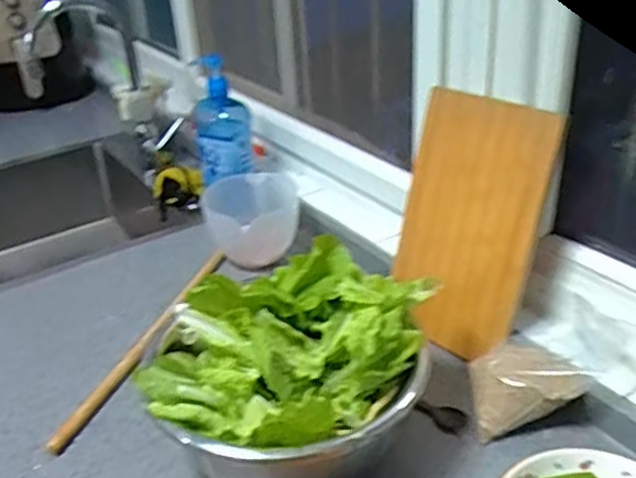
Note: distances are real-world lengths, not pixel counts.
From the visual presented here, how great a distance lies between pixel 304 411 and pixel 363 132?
2.215 ft

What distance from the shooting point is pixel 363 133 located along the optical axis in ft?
3.733

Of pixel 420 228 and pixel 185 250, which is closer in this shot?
pixel 420 228

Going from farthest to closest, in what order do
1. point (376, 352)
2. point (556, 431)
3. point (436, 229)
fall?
point (436, 229) → point (556, 431) → point (376, 352)

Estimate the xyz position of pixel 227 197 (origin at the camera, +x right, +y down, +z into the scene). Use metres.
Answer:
(-0.137, -0.062, 1.022)

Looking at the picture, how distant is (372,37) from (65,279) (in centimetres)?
59.8

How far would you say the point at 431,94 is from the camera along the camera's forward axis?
801mm

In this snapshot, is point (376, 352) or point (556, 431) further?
point (556, 431)

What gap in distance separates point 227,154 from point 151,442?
1.709 ft

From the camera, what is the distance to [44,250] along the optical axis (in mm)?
1467

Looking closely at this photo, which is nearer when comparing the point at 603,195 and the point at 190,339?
the point at 190,339

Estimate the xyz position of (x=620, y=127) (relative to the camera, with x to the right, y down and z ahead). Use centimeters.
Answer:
(32.7, -12.1, 73.3)

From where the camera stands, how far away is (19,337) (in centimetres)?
86.6

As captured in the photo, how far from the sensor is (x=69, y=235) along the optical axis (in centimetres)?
148.7

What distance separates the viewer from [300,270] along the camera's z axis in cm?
64.5

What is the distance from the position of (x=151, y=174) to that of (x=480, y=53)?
77.3 cm

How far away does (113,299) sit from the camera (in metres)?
0.931

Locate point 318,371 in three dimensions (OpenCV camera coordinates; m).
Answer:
(0.000, 0.120, 0.614)

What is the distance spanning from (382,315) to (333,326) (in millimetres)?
51

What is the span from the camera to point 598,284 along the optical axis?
2.376ft

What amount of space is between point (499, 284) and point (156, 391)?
1.250ft

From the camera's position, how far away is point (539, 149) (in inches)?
27.63

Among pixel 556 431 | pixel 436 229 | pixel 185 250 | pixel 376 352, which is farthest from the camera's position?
pixel 185 250
